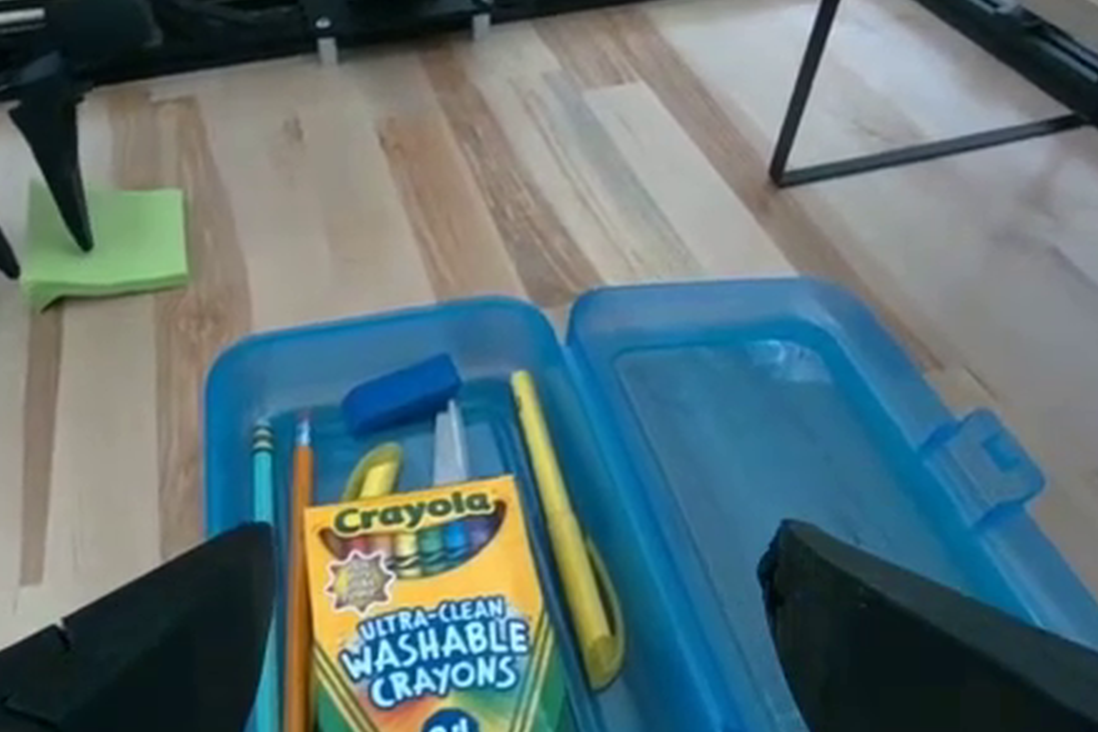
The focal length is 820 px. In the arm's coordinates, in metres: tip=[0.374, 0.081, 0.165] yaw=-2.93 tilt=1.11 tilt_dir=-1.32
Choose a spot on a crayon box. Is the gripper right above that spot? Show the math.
Crayon box: pixel (447, 728)
Going straight down, the gripper lands: below the image
Error right in the image: about -0.020 m
Error up in the image: about 0.030 m
Image right, in the arm's axes = (cos(yaw), sin(yaw)) = (cos(-2.93), sin(-2.93)) = (-0.978, -0.210)
Image up, in the arm's axes = (-sin(yaw), cos(yaw)) = (0.210, -0.978)
Move = error right * image right + error up * image up = -0.020 * (-0.978, -0.210) + 0.030 * (0.210, -0.978) = (0.026, -0.025) m
New position = tip + move = (0.374, 0.081) + (0.026, -0.025) = (0.400, 0.056) m
Distance to move = sqrt(0.026^2 + (-0.025)^2) = 0.036 m
Lined up (within 0.02 m)? 0.036 >= 0.02, so no
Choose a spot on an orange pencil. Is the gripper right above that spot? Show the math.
Orange pencil: pixel (297, 678)
Going straight down, the gripper lands: below the image
Error right in the image: about -0.070 m
Error up in the image: about 0.055 m
Image right, in the arm's axes = (cos(yaw), sin(yaw)) = (cos(-2.93), sin(-2.93)) = (-0.978, -0.210)
Image up, in the arm's axes = (-sin(yaw), cos(yaw)) = (0.210, -0.978)
Move = error right * image right + error up * image up = -0.070 * (-0.978, -0.210) + 0.055 * (0.210, -0.978) = (0.080, -0.039) m
New position = tip + move = (0.374, 0.081) + (0.080, -0.039) = (0.454, 0.042) m
Distance to move = sqrt(0.080^2 + (-0.039)^2) = 0.089 m
Lined up (within 0.02 m)? 0.089 >= 0.02, so no
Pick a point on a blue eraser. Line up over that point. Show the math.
Blue eraser: pixel (407, 394)
Going straight down, the gripper lands: below the image
Error right in the image: about -0.040 m
Error up in the image: about 0.181 m
Image right, in the arm's axes = (cos(yaw), sin(yaw)) = (cos(-2.93), sin(-2.93)) = (-0.978, -0.210)
Image up, in the arm's axes = (-sin(yaw), cos(yaw)) = (0.210, -0.978)
Move = error right * image right + error up * image up = -0.040 * (-0.978, -0.210) + 0.181 * (0.210, -0.978) = (0.077, -0.169) m
New position = tip + move = (0.374, 0.081) + (0.077, -0.169) = (0.451, -0.088) m
Distance to move = sqrt(0.077^2 + (-0.169)^2) = 0.186 m
Already lined up (within 0.02 m)? 0.186 >= 0.02, so no
